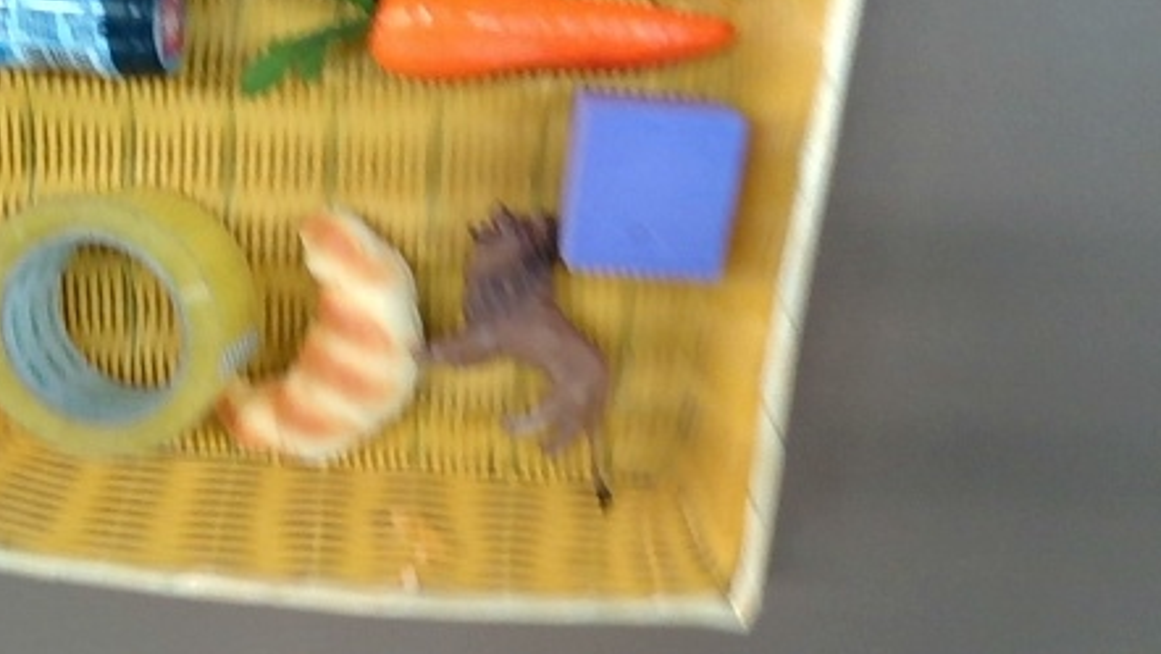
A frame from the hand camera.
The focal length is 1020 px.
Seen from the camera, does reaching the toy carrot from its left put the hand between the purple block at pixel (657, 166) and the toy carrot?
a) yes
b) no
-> b
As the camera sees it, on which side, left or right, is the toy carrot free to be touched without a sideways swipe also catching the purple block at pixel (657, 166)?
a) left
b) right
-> a
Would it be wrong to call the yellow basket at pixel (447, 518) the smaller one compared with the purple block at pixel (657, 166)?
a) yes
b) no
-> a
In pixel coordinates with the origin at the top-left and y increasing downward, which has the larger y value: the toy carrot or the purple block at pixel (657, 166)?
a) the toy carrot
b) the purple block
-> b
